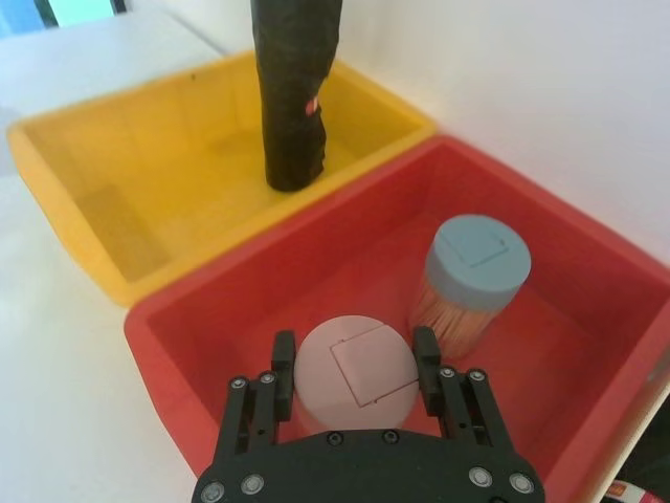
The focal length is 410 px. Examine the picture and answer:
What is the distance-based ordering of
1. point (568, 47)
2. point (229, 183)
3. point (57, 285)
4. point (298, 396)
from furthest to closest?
point (229, 183) → point (57, 285) → point (568, 47) → point (298, 396)

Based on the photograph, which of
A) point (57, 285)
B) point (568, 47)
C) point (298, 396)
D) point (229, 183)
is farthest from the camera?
point (229, 183)

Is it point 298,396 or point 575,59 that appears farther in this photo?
point 575,59

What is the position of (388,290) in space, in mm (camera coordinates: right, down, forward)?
(37, 28, 296)

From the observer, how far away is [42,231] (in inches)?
12.53

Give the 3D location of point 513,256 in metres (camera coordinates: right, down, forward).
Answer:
(0.089, 0.002, 0.208)

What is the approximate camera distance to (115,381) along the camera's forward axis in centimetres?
24.7

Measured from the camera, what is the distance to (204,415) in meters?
0.171

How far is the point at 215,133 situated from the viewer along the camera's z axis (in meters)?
0.383

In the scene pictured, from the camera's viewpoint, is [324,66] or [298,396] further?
[324,66]

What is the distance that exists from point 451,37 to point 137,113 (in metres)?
0.251

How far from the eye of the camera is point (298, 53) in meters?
0.252

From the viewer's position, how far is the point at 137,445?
22.4 centimetres

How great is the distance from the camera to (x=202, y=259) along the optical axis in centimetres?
22.7

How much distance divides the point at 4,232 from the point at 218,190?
164 millimetres

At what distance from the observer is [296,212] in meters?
0.252

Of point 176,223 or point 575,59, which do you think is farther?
point 176,223

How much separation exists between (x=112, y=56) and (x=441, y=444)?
0.563m

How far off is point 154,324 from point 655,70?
28.8 cm

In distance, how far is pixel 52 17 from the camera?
134.6 cm

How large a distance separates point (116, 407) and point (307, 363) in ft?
0.481

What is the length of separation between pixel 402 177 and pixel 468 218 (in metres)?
0.083

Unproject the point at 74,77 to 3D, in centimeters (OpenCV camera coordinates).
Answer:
(-29.8, -19.8, 46.3)
